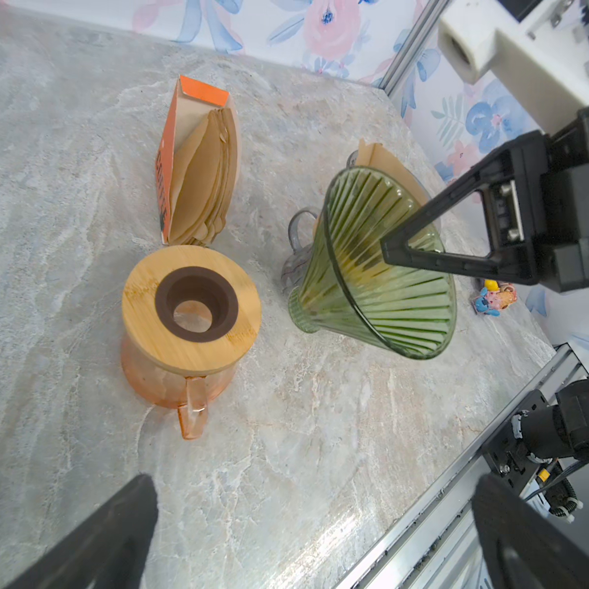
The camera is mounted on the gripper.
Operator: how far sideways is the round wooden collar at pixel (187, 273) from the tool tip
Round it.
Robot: left by 10 centimeters
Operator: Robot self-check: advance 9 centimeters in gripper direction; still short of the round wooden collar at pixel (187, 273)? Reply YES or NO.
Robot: YES
